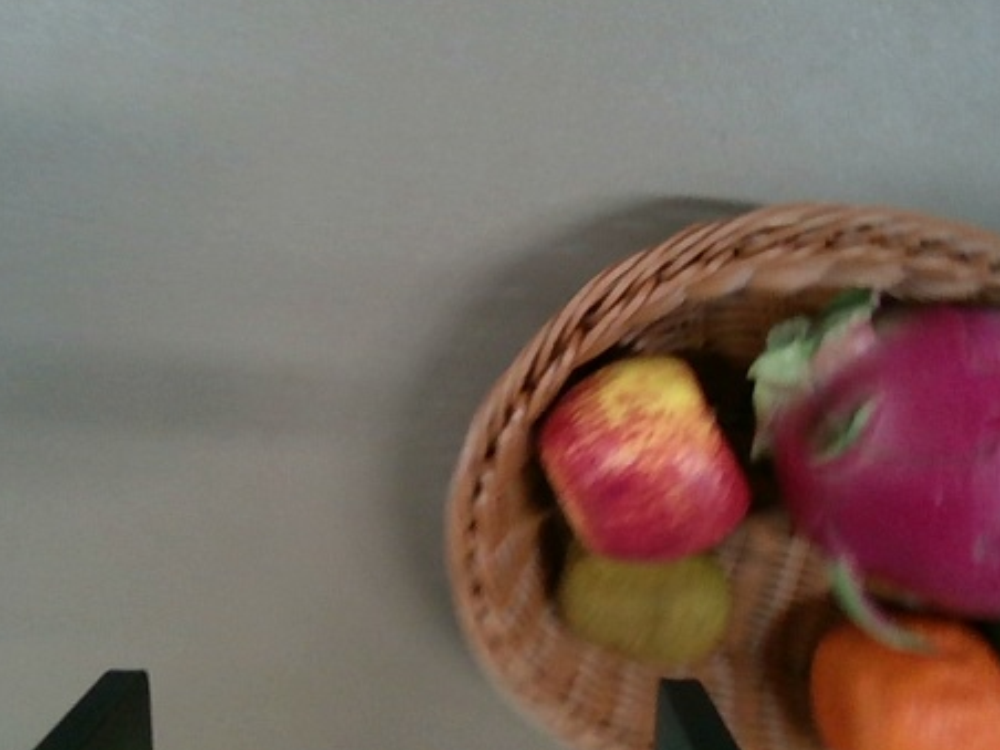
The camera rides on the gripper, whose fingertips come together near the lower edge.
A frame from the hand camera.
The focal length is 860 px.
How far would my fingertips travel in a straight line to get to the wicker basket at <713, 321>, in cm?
Approximately 22.1 cm.
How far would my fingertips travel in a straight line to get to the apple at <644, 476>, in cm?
Approximately 14.0 cm.
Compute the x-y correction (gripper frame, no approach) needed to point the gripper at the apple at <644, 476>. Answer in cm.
7.1 cm right, 2.8 cm up.
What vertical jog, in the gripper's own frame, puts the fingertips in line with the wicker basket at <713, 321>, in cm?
7.9 cm up.
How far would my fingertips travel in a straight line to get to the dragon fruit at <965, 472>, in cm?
Approximately 19.2 cm.
